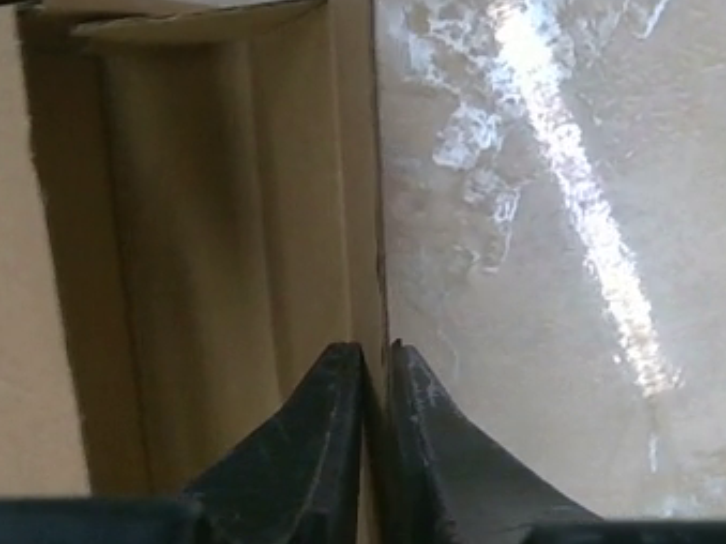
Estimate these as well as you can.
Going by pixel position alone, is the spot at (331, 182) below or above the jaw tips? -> above
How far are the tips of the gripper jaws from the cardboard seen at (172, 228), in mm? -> 101
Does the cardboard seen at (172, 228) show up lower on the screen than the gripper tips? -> no
